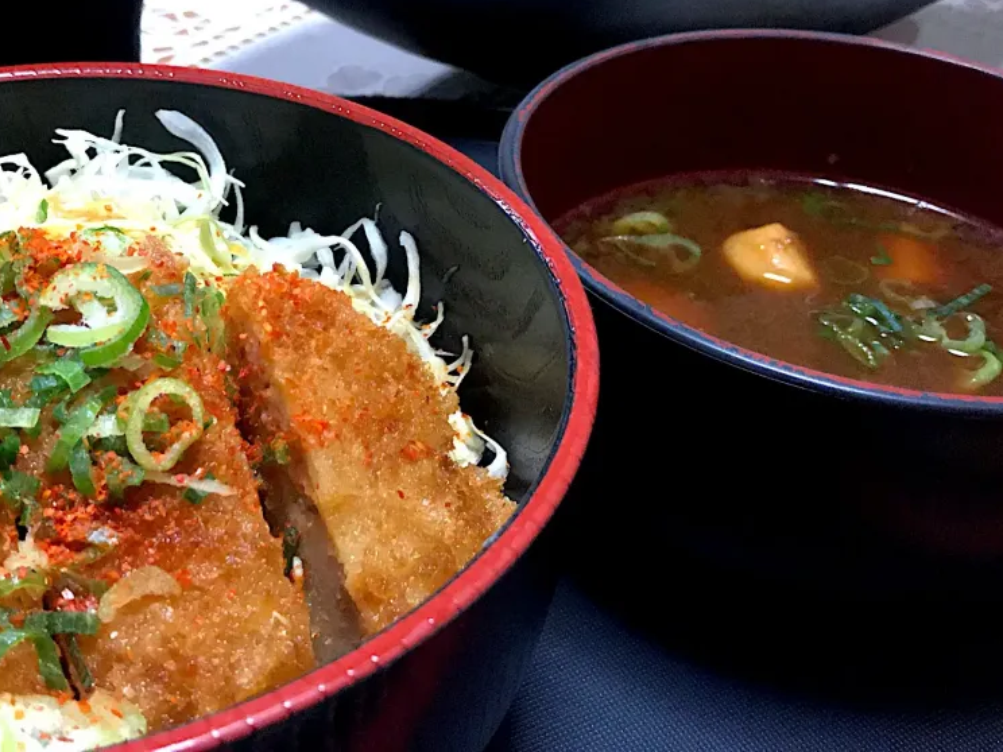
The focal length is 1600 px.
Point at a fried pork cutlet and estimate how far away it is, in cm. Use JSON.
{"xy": [181, 551], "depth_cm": 22.4}
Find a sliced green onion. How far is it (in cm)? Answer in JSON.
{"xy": [95, 314], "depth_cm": 24.5}
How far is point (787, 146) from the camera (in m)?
0.342
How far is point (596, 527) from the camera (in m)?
0.270
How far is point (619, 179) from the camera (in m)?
0.335
